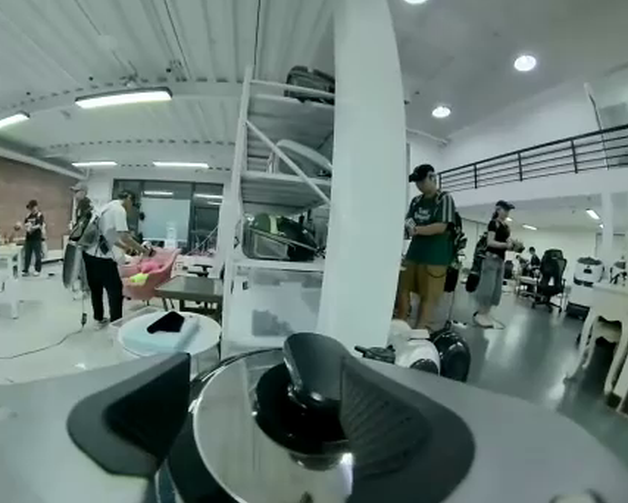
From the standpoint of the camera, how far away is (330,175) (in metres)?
1.248

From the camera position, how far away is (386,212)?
910 millimetres

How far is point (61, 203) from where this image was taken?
11.726 ft

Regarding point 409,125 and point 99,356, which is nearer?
point 99,356

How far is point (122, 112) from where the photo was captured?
7.739 ft

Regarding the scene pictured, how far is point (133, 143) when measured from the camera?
139.99 inches

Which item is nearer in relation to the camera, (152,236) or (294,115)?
(294,115)

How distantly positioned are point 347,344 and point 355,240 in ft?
1.416

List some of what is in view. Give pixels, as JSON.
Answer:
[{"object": "knob", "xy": [300, 416]}]

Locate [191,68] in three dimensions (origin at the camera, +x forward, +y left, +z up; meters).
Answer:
(1.778, 1.229, 2.042)

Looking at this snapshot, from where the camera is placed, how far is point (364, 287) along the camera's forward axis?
2.974 ft

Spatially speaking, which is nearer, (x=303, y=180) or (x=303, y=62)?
(x=303, y=180)

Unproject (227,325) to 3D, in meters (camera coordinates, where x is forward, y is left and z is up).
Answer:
(0.983, 0.409, -0.364)

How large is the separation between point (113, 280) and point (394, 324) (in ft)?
8.739

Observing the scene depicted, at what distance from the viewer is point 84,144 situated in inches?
124.23

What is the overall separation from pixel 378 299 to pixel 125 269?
10.305ft

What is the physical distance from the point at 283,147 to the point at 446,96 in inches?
240.36

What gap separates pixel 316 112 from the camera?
113.9cm
